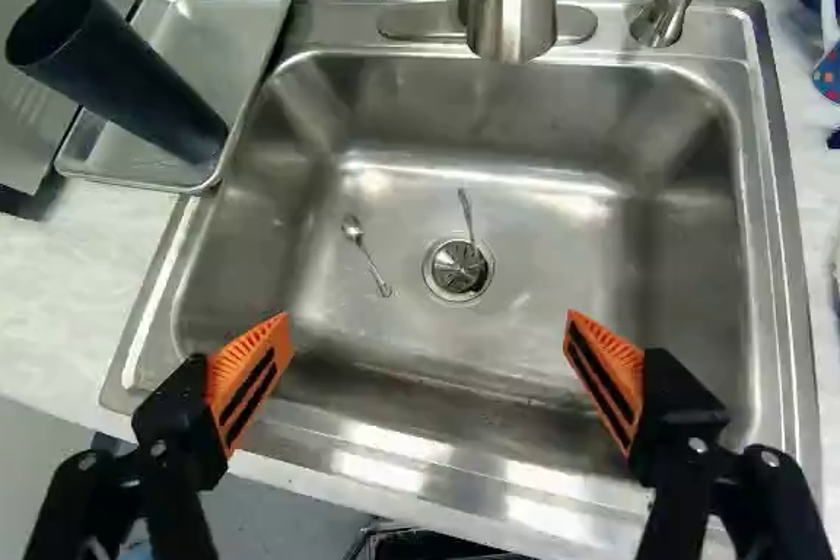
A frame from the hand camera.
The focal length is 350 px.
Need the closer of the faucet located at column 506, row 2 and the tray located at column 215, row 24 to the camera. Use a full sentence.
The nearer to the camera, of the faucet located at column 506, row 2 and the tray located at column 215, row 24, is the faucet.
